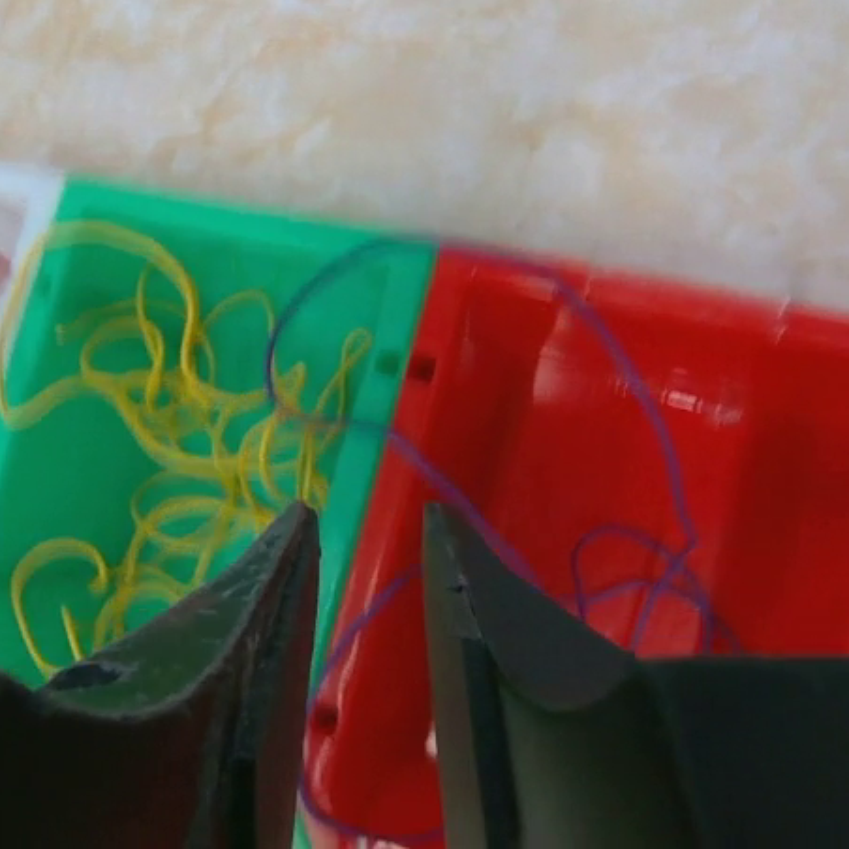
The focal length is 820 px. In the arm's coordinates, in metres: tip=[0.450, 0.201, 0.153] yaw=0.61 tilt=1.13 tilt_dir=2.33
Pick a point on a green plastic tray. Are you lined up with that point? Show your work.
Green plastic tray: at (59, 472)
Going straight down, the gripper lands at: (493, 555)
Offset right in the image ≈ -0.126 m
Offset up in the image ≈ 0.024 m
Image right, in the arm's axes = (cos(yaw), sin(yaw)) = (cos(0.61), sin(0.61)) = (0.820, 0.573)
Image up, in the arm's axes = (-sin(yaw), cos(yaw)) = (-0.573, 0.820)
Move = offset right × image right + offset up × image up = -0.126 × (0.820, 0.573) + 0.024 × (-0.573, 0.820) = (-0.117, -0.053) m
Target = tip + move = (0.450, 0.201) + (-0.117, -0.053) = (0.333, 0.148) m
Distance to move = √((-0.117)² + (-0.053)²) = 0.128 m
Lined up (within 0.02 m)? 0.128 ≥ 0.02, so no
